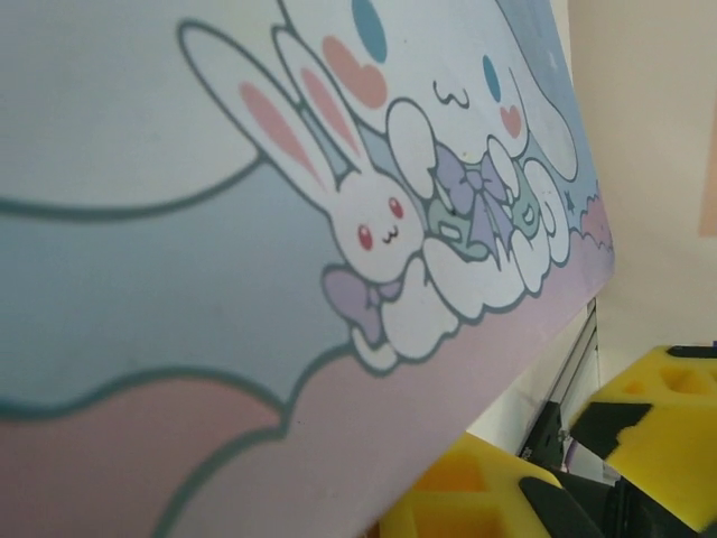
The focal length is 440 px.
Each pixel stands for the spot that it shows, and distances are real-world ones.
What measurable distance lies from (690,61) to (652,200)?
0.144 m

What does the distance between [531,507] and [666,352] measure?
0.116 metres

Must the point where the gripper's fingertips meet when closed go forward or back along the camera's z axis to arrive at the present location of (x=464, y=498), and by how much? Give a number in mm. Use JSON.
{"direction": "back", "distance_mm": 35}

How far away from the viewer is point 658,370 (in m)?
0.134

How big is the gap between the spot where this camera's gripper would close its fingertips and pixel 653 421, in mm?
87

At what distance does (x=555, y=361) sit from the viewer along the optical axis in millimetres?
440

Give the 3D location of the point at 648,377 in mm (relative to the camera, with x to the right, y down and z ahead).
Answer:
(87, 33, 132)

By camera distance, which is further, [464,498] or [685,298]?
[685,298]

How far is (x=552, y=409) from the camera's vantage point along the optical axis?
418 millimetres

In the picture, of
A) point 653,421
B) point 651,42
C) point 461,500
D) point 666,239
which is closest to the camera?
point 461,500

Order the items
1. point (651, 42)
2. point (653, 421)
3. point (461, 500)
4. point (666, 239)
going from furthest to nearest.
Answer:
point (666, 239) → point (651, 42) → point (653, 421) → point (461, 500)

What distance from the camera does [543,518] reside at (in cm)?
5.3

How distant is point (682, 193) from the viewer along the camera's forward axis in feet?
1.579

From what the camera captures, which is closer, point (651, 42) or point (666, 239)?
point (651, 42)

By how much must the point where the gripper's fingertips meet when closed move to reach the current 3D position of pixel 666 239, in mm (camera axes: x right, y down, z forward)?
(355, -69, 414)

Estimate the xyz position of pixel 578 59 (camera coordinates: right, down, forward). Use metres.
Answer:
(0.245, -0.232, 0.486)

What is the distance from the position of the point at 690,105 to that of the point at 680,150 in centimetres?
4.5

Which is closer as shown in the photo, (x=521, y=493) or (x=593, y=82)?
(x=521, y=493)

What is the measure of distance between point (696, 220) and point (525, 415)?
12.26 inches

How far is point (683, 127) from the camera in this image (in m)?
0.459

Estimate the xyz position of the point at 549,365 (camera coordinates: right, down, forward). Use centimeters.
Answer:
(18.4, 9.4, 42.3)

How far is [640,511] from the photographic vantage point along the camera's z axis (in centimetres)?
28.9

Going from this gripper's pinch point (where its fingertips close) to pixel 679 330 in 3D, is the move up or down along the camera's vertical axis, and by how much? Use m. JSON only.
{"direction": "down", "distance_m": 0.041}

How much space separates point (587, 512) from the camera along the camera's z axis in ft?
1.035

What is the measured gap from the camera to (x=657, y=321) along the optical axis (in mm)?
548

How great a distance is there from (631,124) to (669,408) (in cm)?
46.7

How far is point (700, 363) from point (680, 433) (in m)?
0.024
